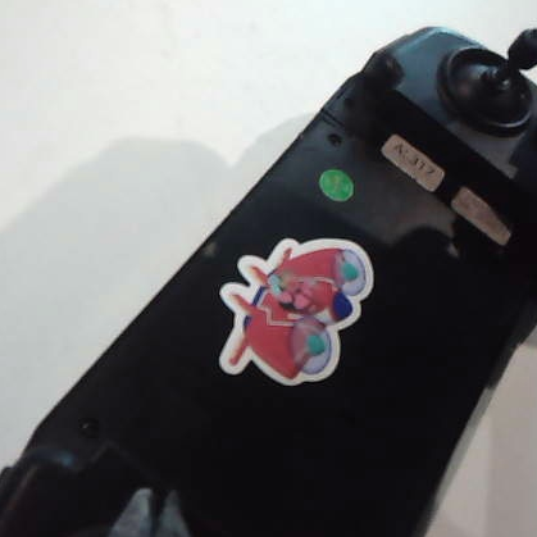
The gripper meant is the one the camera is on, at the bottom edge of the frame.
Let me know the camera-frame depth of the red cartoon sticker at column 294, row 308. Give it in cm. Around 14.1 cm.
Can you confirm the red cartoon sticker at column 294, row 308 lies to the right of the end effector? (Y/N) Y.
